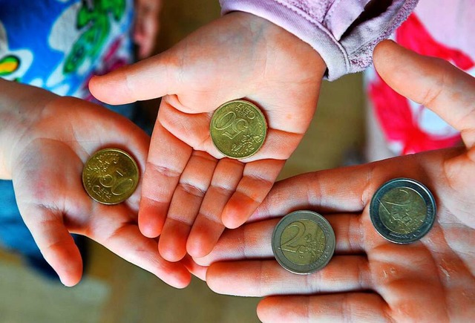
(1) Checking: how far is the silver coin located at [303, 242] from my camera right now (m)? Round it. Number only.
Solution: 0.30
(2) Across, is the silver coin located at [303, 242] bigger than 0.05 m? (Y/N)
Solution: N
